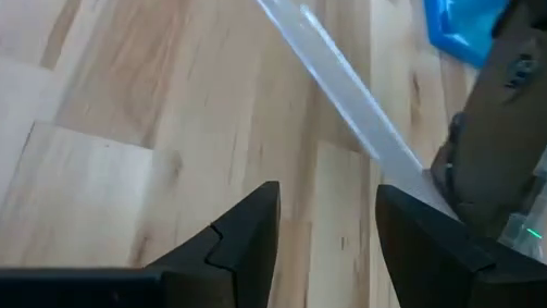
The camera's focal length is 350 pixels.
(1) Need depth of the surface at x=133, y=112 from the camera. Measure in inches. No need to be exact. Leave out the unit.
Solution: 6
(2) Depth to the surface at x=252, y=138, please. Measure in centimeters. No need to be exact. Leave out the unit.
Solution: 18
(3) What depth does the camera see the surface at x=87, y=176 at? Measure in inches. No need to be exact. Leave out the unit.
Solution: 6
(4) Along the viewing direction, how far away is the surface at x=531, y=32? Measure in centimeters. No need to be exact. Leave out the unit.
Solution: 14
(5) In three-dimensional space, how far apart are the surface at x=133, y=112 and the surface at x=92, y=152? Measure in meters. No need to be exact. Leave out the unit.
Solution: 0.02
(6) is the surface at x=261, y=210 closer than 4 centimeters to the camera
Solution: no
